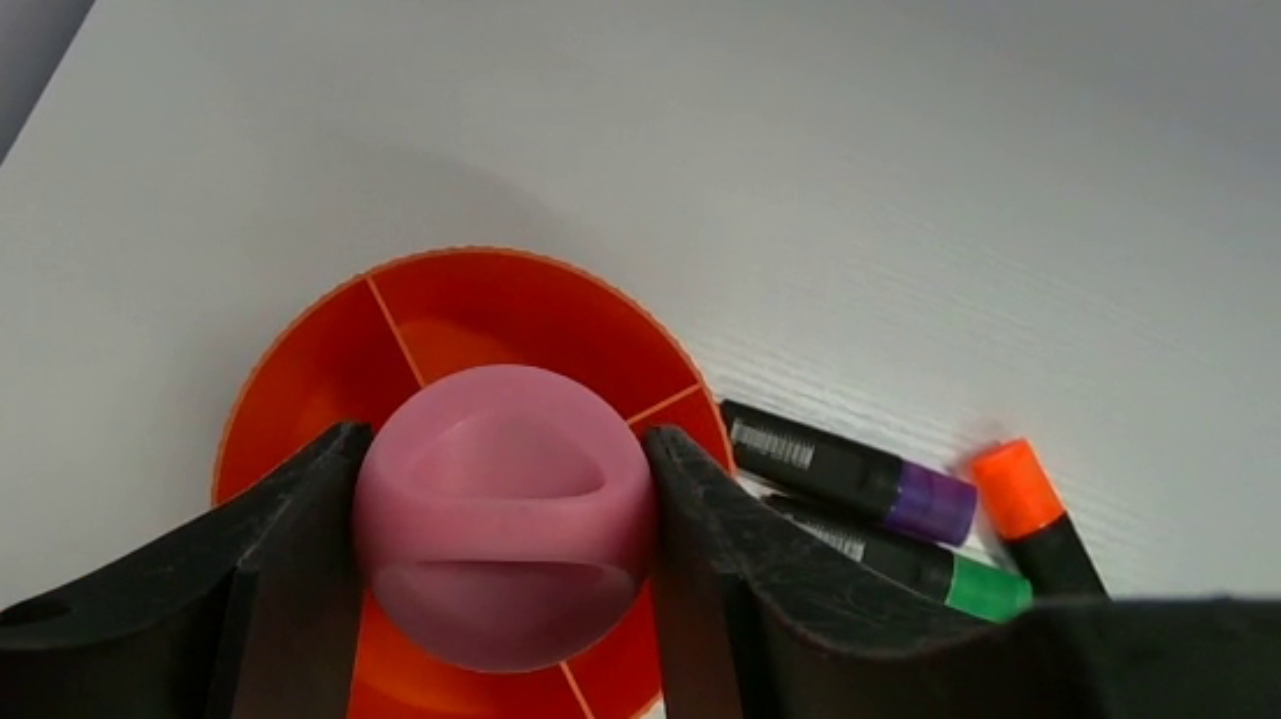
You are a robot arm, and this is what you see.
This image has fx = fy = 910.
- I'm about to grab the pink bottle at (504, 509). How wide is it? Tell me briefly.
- 4.2 centimeters, roughly.
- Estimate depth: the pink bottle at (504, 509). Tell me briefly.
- 11.7 centimeters.
